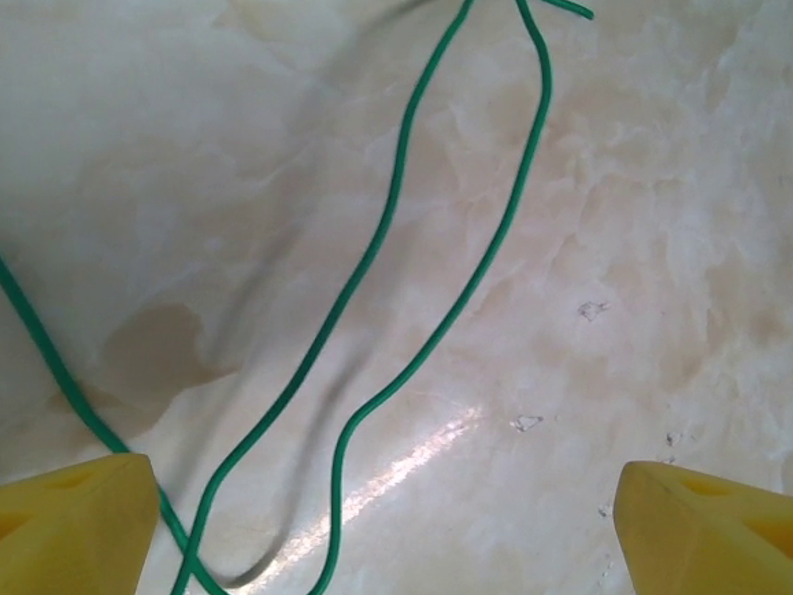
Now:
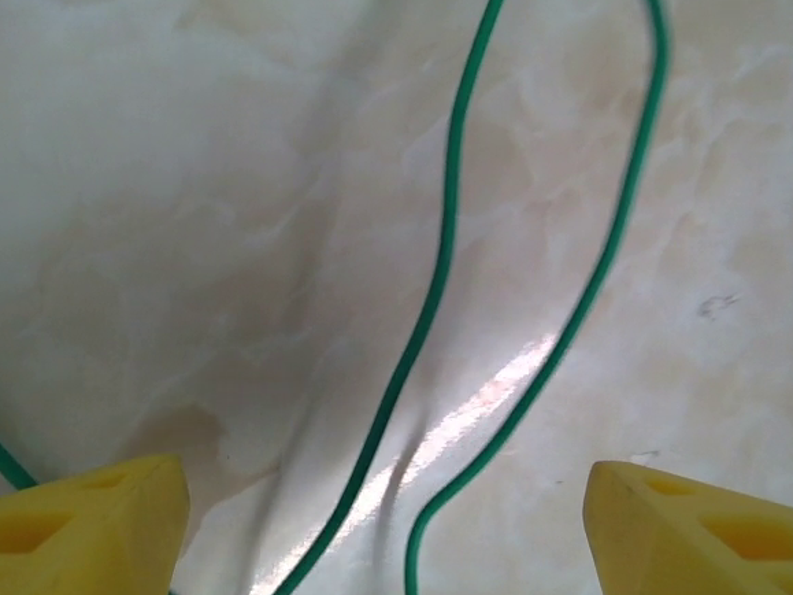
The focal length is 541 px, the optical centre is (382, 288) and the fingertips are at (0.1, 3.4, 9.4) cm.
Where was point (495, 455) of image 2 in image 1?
[407, 390]
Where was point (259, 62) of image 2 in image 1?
[269, 61]
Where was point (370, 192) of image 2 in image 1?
[339, 169]
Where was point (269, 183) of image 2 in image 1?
[264, 146]
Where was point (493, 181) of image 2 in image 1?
[430, 180]
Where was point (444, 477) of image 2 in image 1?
[365, 398]
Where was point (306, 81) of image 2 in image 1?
[300, 81]
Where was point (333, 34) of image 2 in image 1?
[325, 53]
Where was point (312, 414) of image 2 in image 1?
[272, 330]
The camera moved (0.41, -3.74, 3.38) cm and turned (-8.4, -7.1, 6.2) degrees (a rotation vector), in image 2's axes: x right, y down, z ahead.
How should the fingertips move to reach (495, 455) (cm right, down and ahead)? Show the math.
Match in image 1: (407, 390)
Lens distortion: small
Without the rotation = (407, 390) rotated by (8.4, 7.1, -6.2) degrees = (481, 304)
Parallax in y = 304 - 455 = -151 px
Pixels from centre = 304 - 288 = 16 px
Depth = (focal length * move down - pixels from centre * move ahead) / parallax = (541 * (-3.74) - 16 * 3.38) / (-151) = (-2023.34 - 54.08) / (-151) = -2077.42 / (-151) = 13.8 cm
Right of the camera = (x - centre x) * depth / focal length = (495 - 382) * 13.8 / 541 = 2.9 cm
Down from the camera = (y - centre y) * depth / focal length = (455 - 288) * 13.8 / 541 = 4.3 cm
Offset = (right, down, depth) - fingertips = (2.9, 4.3, 13.8) - (0.1, 3.4, 9.4) = (2.8, 0.9, 4.4) cm
Is that point where the fingertips would close? no
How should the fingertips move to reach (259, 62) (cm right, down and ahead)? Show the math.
Match in image 1: (269, 61)
Lens distortion: small
Without the rotation = (269, 61) rotated by (8.4, 7.1, -6.2) degrees = (302, -22)
Parallax in y = -22 - 62 = -84 px
Pixels from centre = -22 - 288 = -310 px
Depth = (focal length * move down - pixels from centre * move ahead) / parallax = (541 * (-3.74) - (-310) * 3.38) / (-84) = (-2023.34 - (-1047.8)) / (-84) = -975.54 / (-84) = 11.6 cm
Right of the camera = (x - centre x) * depth / focal length = (259 - 382) * 11.6 / 541 = -2.6 cm
Down from the camera = (y - centre y) * depth / focal length = (62 - 288) * 11.6 / 541 = -4.8 cm
Offset = (right, down, depth) - fingertips = (-2.6, -4.8, 11.6) - (0.1, 3.4, 9.4) = (-2.7, -8.2, 2.2) cm
Is that point where the fingertips would close? no
